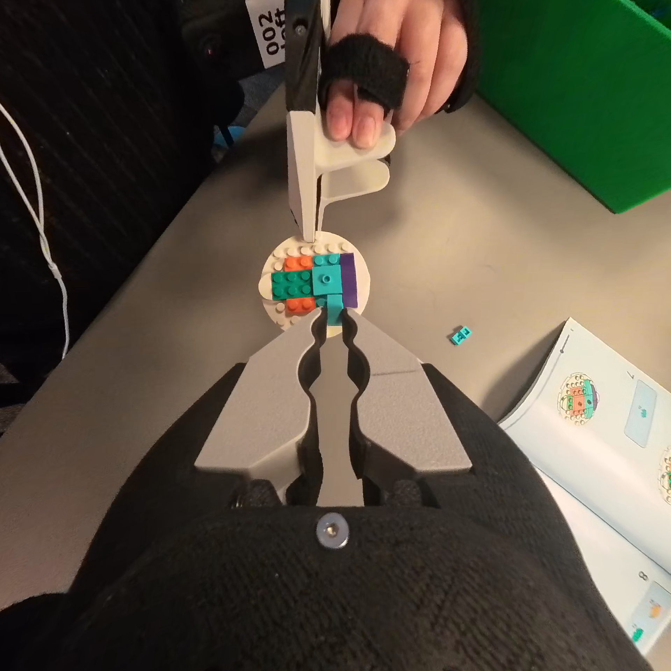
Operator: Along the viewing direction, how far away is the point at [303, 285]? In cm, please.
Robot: around 16.0 cm
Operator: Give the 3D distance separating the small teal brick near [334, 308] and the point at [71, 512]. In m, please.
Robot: around 0.264 m
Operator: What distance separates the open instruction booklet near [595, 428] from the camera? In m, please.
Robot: around 0.206 m
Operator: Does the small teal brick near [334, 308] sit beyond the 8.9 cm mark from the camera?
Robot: yes
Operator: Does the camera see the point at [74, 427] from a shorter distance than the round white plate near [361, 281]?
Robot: no
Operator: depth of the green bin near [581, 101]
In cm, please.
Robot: around 21.5 cm
